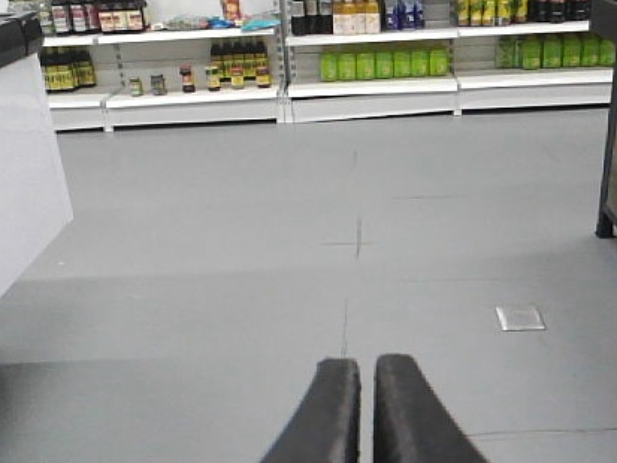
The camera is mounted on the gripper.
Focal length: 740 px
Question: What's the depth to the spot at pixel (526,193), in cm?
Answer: Its depth is about 278.7 cm.

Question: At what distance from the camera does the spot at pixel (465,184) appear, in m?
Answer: Maybe 2.936 m.

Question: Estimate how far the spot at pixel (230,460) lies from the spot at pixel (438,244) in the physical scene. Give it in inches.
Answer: Looks like 45.2 in.

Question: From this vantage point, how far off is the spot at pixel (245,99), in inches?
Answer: I'd estimate 155.1 in.

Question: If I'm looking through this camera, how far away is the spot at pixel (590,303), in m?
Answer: The camera is 1.990 m from the spot at pixel (590,303).

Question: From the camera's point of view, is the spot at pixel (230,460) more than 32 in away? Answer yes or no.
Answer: yes

